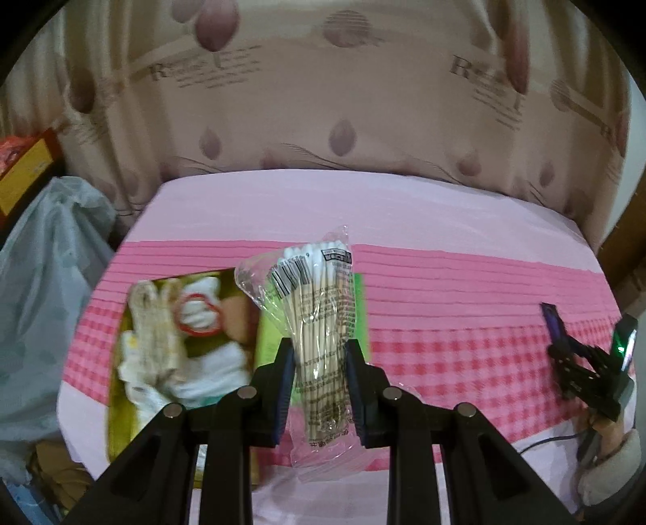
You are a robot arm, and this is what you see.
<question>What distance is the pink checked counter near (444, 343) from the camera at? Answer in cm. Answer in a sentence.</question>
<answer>Along the camera's viewing axis, the pink checked counter near (444, 343) is 26.5 cm out.</answer>
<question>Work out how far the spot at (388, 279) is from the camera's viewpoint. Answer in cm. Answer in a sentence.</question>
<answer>The spot at (388, 279) lies at roughly 32.3 cm from the camera.</answer>
